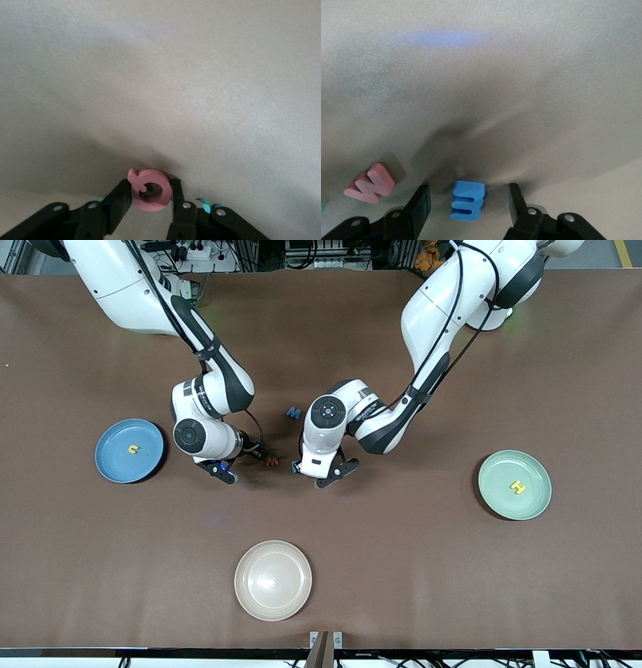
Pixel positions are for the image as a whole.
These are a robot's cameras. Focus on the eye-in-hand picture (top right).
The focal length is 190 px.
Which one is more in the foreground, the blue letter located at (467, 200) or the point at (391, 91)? point at (391, 91)
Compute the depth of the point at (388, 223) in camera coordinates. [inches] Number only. 4.1
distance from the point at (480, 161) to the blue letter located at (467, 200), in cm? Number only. 3.4
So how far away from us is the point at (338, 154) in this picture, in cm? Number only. 13.7
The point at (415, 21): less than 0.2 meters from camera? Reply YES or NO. YES
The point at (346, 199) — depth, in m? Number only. 0.156
